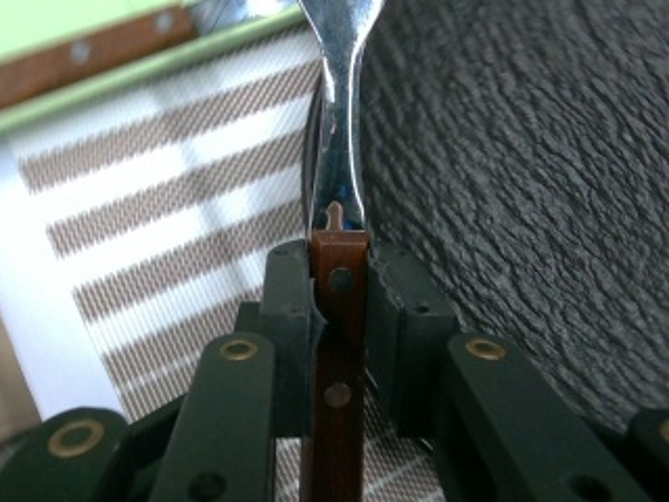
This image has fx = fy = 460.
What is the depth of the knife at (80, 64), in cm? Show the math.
True size ~ 1.3 cm
Edge pixels: (72, 39), (85, 79)
Apparent size = sqrt((85 - 72)**2 + (79 - 39)**2) = 42 px
Depth = focal length * true size / apparent size = 460 * 1.3 / 42 = 14.2 cm
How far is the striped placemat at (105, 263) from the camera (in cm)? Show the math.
True size ~ 10.1 cm
Edge pixels: (0, 305), (297, 188)
Apparent size = sqrt((297 - 0)**2 + (305 - 188)**2) = 319 px
Depth = focal length * true size / apparent size = 460 * 10.1 / 319 = 14.6 cm
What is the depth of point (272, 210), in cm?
15.7
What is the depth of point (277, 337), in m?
0.077
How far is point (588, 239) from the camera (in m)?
0.167
